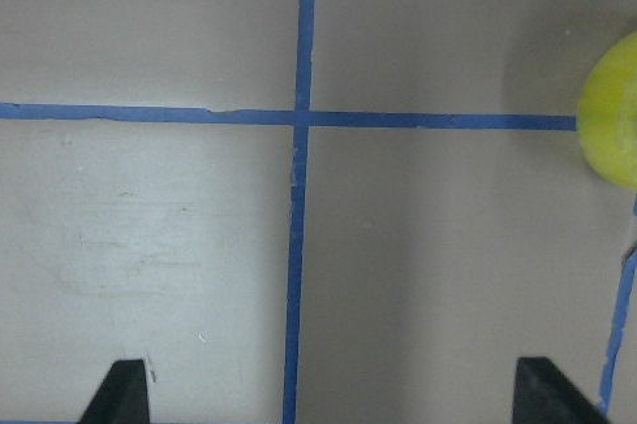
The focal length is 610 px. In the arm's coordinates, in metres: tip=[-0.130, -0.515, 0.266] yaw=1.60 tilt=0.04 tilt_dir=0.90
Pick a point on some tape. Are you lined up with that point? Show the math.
Tape: pixel (620, 86)
Where the gripper would land: (299, 190)
Gap right in the picture ~ 0.194 m
Gap up in the picture ~ 0.066 m
Picture right, in the arm's axes = (cos(yaw), sin(yaw)) = (cos(1.60), sin(1.60)) = (-0.029, 1.000)
Picture up, in the arm's axes = (-sin(yaw), cos(yaw)) = (-1.000, -0.029)
Move = gap right * picture right + gap up * picture up = 0.194 * (-0.029, 1.000) + 0.066 * (-1.000, -0.029) = (-0.072, 0.192) m
Target = tip + move = (-0.130, -0.515) + (-0.072, 0.192) = (-0.202, -0.323) m
Distance to move = sqrt((-0.072)**2 + 0.192**2) = 0.205 m
Lined up (within 0.02 m)? 0.205 >= 0.02, so no
